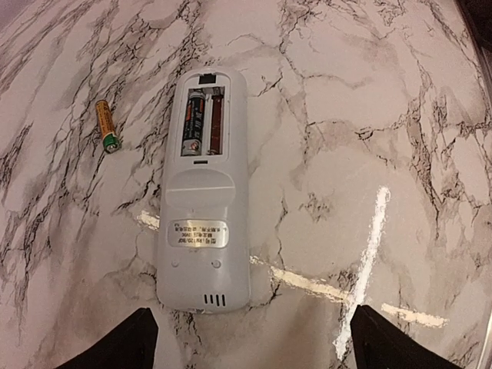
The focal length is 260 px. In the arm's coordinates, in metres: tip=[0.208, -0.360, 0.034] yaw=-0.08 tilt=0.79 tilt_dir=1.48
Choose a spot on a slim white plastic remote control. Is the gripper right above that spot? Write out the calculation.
Slim white plastic remote control: pixel (204, 223)
Going straight down, the gripper lands at: (253, 317)
Error right in the image ≈ -0.022 m
Error up in the image ≈ 0.043 m
Image right, in the arm's axes = (cos(yaw), sin(yaw)) = (cos(-0.08), sin(-0.08)) = (0.997, -0.080)
Image up, in the arm's axes = (-sin(yaw), cos(yaw)) = (0.080, 0.997)
Move = error right × image right + error up × image up = -0.022 × (0.997, -0.080) + 0.043 × (0.080, 0.997) = (-0.018, 0.045) m
Goal = tip + move = (0.208, -0.360) + (-0.018, 0.045) = (0.190, -0.315) m
Distance to move = √((-0.018)² + 0.045²) = 0.048 m
Lined up (within 0.02 m)? 0.048 ≥ 0.02, so no
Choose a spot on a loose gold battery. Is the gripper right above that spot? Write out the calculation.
Loose gold battery: pixel (106, 125)
Going straight down, the gripper lands at: (253, 317)
Error right in the image ≈ -0.093 m
Error up in the image ≈ 0.109 m
Image right, in the arm's axes = (cos(yaw), sin(yaw)) = (cos(-0.08), sin(-0.08)) = (0.997, -0.080)
Image up, in the arm's axes = (-sin(yaw), cos(yaw)) = (0.080, 0.997)
Move = error right × image right + error up × image up = -0.093 × (0.997, -0.080) + 0.109 × (0.080, 0.997) = (-0.084, 0.116) m
Goal = tip + move = (0.208, -0.360) + (-0.084, 0.116) = (0.124, -0.244) m
Distance to move = √((-0.084)² + 0.116²) = 0.143 m
Lined up (within 0.02 m)? 0.143 ≥ 0.02, so no
